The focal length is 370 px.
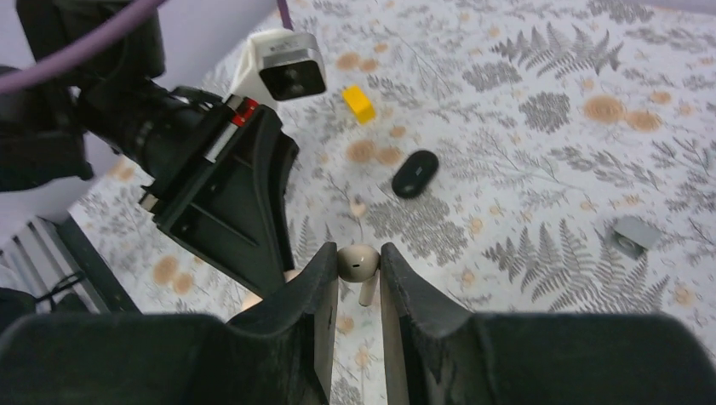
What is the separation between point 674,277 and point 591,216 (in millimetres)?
83

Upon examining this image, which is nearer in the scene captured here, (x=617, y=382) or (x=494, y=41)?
(x=617, y=382)

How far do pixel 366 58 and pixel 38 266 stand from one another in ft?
1.958

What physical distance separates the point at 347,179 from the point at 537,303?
0.841 ft

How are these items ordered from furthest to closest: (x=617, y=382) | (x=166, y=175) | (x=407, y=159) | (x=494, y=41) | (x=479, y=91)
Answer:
(x=494, y=41) > (x=479, y=91) > (x=407, y=159) > (x=166, y=175) > (x=617, y=382)

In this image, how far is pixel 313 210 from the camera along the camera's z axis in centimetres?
46.4

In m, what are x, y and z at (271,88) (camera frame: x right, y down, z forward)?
(-0.061, -0.079, 0.258)

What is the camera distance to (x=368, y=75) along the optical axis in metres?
0.552

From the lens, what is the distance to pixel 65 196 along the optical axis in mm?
644

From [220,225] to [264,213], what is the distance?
0.092 ft

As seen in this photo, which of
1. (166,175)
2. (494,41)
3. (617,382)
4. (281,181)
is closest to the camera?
(617,382)

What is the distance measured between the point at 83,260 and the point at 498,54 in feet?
2.191

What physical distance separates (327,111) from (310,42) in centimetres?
30.0

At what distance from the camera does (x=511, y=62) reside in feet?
1.595

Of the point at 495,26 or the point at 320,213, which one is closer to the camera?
the point at 320,213

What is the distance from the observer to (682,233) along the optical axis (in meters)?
0.334

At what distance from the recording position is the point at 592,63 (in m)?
0.450

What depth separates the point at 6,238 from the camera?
610mm

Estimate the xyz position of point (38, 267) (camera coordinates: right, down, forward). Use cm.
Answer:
(-48.8, 10.0, 56.0)

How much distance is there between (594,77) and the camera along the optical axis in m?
0.439

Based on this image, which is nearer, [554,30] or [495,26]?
[554,30]

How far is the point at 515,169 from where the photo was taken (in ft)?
1.351

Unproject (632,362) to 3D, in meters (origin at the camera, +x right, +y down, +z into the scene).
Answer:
(0.023, 0.014, 0.031)
